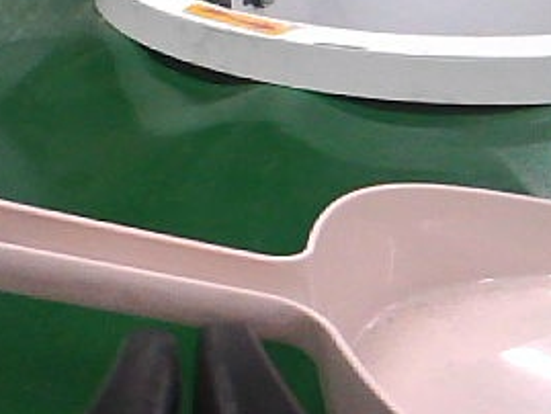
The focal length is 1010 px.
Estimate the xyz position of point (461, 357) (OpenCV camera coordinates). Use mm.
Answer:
(72, 58, 407)

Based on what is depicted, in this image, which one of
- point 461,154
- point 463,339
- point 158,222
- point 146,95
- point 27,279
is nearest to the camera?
point 27,279

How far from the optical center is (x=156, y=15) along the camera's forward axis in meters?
0.702

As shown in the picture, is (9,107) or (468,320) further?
(9,107)

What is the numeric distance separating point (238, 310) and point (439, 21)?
0.899 meters

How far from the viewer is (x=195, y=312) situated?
31.0cm

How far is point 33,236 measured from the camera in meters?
0.312

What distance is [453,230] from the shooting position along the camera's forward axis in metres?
0.425

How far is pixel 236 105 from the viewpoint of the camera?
2.110 ft

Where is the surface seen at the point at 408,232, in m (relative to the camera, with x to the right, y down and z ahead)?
(0.053, 0.010, 0.414)

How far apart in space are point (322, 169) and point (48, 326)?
20.1 centimetres

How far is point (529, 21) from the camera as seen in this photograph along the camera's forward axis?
1129mm

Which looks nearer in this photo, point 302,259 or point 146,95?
point 302,259

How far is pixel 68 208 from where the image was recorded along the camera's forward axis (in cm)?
51.6

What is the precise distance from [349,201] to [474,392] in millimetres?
84

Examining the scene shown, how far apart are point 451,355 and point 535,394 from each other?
0.034 m

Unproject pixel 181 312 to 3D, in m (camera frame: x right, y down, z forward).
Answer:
(-0.029, 0.032, 0.310)

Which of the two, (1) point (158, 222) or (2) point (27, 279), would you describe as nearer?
(2) point (27, 279)

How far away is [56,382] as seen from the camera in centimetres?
38.9

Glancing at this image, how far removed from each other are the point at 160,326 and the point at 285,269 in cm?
10.1

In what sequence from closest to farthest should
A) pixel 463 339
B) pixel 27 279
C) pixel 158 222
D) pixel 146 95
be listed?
pixel 27 279
pixel 463 339
pixel 158 222
pixel 146 95

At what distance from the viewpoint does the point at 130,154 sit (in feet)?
1.897

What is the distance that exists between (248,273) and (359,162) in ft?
0.853
